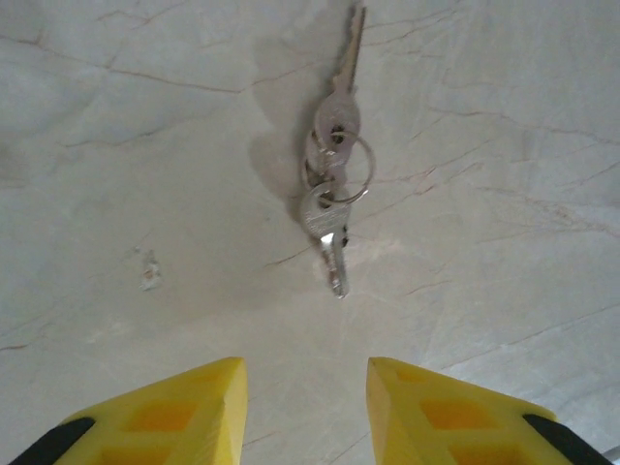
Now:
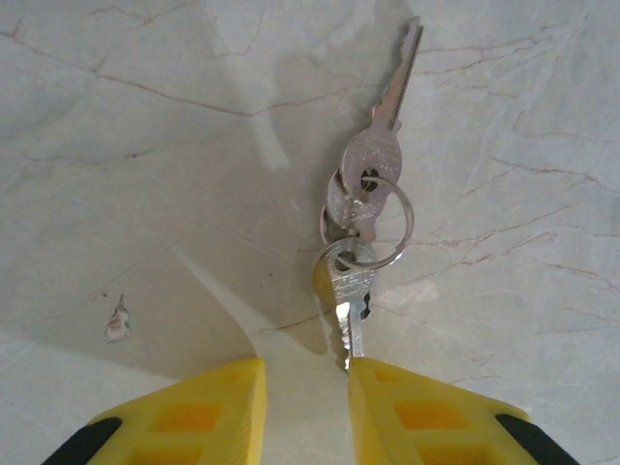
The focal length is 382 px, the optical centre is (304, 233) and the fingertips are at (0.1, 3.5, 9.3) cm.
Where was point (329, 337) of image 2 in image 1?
[318, 264]
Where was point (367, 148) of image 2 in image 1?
[334, 109]
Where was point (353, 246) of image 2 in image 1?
[330, 188]
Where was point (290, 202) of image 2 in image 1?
[277, 159]
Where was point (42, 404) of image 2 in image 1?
[97, 348]
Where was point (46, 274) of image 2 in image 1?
[88, 240]
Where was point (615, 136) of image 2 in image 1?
[519, 81]
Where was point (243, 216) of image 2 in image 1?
[241, 174]
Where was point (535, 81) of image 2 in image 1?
[455, 43]
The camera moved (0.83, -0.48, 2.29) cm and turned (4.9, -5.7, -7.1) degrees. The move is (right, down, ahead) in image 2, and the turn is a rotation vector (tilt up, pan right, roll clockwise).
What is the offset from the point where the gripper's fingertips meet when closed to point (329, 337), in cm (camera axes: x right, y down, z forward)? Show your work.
Match in image 1: (318, 264)
Lens distortion: small
Corrected for the turn = (318, 264) rotated by (-4.9, 5.7, 7.1) degrees = (351, 301)
Disparity in y = 301 - 337 = -36 px
Pixels from centre = 301 - 233 = 68 px
Depth = (focal length × move down - pixels from centre × move ahead) / disparity = (382 × (-0.48) - 68 × 2.29) / (-36) = (-183.36 - 155.72) / (-36) = -339.08 / (-36) = 9.4 cm
Right of the camera = (x - centre x) × depth / focal length = (329 - 304) × 9.4 / 382 = 0.6 cm
Down from the camera = (y - centre y) × depth / focal length = (337 - 233) × 9.4 / 382 = 2.6 cm
From the fingertips = (right, down, depth) - fingertips = (0.6, 2.6, 9.4) - (0.1, 3.5, 9.3) = (0.5, -0.9, 0.1) cm
Between the fingers? maybe
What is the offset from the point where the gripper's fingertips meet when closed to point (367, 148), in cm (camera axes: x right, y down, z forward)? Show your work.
Match in image 1: (334, 109)
Lens distortion: small
Corrected for the turn = (334, 109) rotated by (-4.9, 5.7, 7.1) degrees = (384, 150)
Disparity in x = 384 - 367 = 17 px
Pixels from centre = 384 - 304 = 80 px
Depth = (focal length × move right - pixels from centre × move ahead) / disparity = (382 × 0.83 - 80 × 2.29) / 17 = (317.06 - 183.2) / 17 = 133.86 / 17 = 7.9 cm
Right of the camera = (x - centre x) × depth / focal length = (367 - 304) × 7.9 / 382 = 1.3 cm
Down from the camera = (y - centre y) × depth / focal length = (148 - 233) × 7.9 / 382 = -1.8 cm
From the fingertips = (right, down, depth) - fingertips = (1.3, -1.8, 7.9) - (0.1, 3.5, 9.3) = (1.2, -5.3, -1.4) cm
Between the fingers? no
